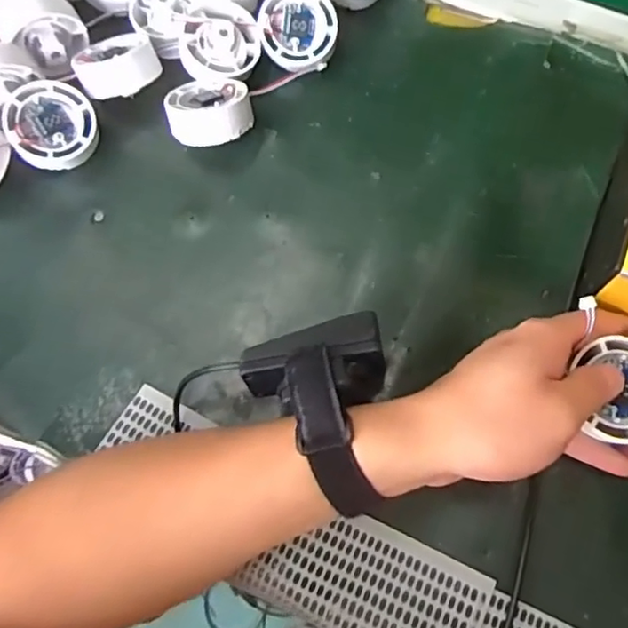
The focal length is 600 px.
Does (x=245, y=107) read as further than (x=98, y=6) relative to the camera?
No

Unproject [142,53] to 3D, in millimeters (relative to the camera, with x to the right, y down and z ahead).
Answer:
(-116, -178, 404)

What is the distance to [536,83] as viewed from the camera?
1.318ft

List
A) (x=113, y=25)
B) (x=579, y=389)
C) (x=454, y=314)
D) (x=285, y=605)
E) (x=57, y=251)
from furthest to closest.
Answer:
(x=113, y=25) > (x=57, y=251) > (x=454, y=314) > (x=285, y=605) > (x=579, y=389)

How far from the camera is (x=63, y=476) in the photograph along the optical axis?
0.988 ft

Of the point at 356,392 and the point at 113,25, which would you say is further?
the point at 113,25

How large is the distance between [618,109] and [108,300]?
365 millimetres

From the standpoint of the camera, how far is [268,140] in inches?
16.49

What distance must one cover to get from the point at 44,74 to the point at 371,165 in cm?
24.0

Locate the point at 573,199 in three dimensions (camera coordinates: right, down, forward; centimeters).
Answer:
(16.9, -7.5, 37.3)

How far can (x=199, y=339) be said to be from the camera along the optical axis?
378mm

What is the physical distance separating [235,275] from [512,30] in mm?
269

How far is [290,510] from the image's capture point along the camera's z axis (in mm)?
287

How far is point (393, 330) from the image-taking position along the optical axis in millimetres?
360

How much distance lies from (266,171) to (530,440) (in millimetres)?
247

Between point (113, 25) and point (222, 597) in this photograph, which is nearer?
point (113, 25)

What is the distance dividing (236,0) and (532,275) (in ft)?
0.913

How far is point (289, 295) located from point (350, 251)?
0.048 m

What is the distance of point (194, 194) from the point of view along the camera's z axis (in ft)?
1.334

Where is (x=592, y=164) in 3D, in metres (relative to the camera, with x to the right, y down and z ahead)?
(0.186, -0.100, 0.379)

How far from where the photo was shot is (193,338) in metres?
0.379

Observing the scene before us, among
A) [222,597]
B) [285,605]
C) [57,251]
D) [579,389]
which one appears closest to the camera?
[579,389]

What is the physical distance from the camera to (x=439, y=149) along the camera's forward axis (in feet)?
1.308
